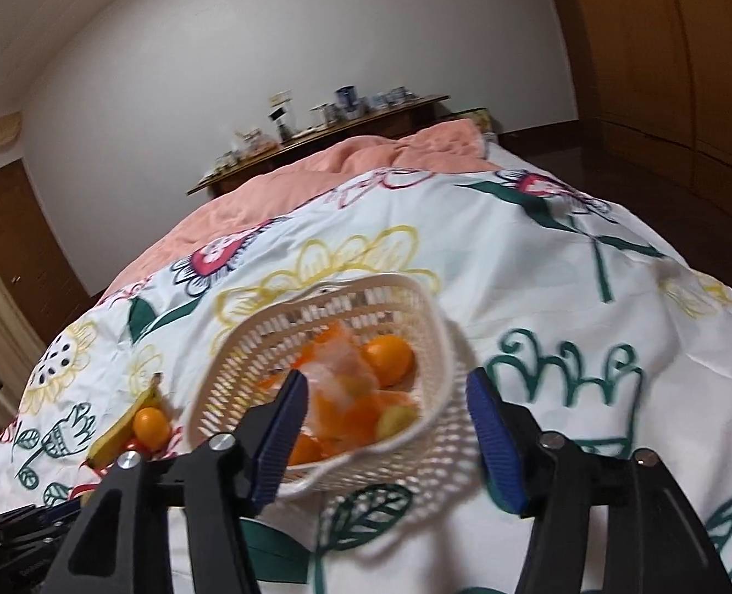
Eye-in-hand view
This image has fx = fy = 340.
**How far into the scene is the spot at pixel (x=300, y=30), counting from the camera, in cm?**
about 198.5 cm

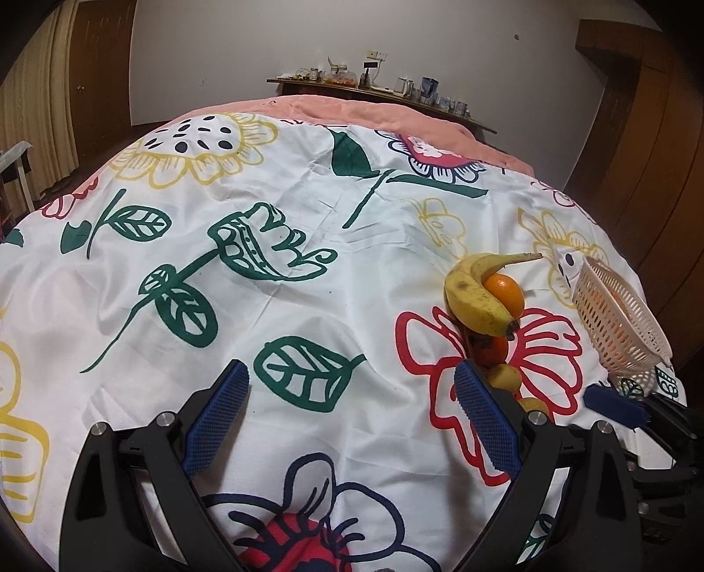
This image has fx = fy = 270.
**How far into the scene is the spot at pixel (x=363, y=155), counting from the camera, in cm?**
about 38.2 cm

